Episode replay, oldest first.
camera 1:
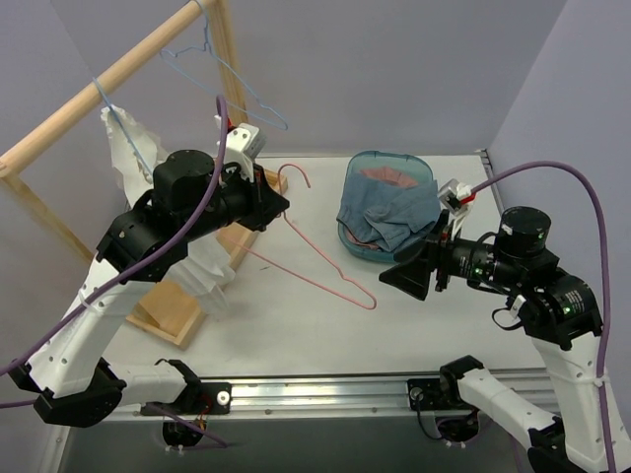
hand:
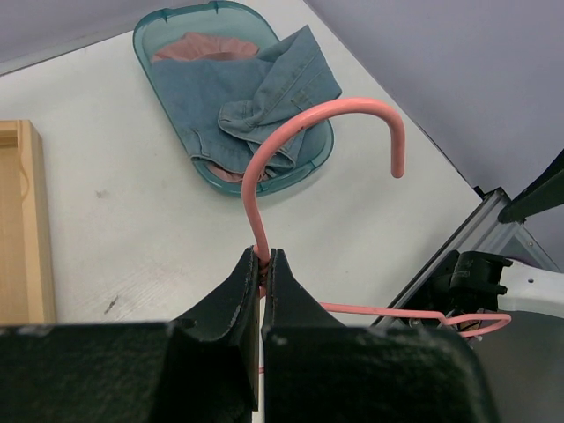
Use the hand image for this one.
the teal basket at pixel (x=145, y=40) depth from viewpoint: 569 millimetres.
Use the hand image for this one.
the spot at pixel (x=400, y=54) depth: 769 millimetres.
